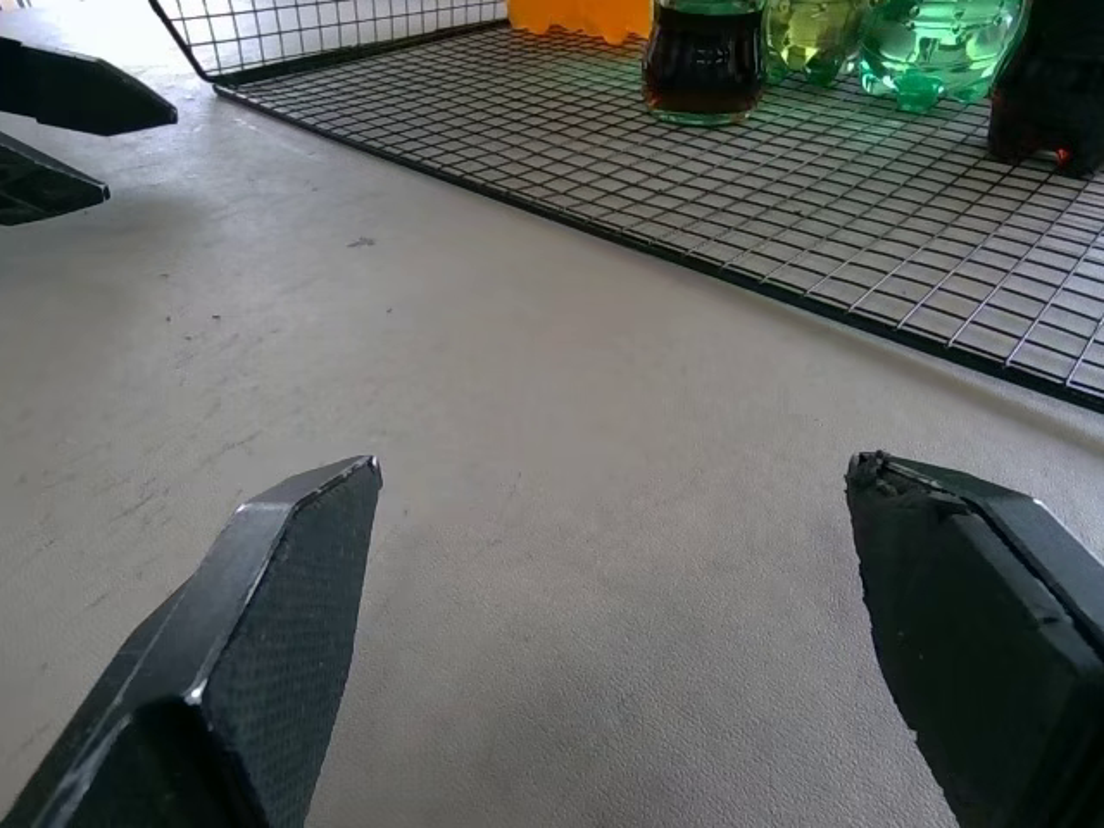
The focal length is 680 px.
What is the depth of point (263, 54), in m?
0.405
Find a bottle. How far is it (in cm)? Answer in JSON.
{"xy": [702, 56], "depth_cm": 28.6}
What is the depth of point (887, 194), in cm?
24.0
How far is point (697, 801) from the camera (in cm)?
9.3
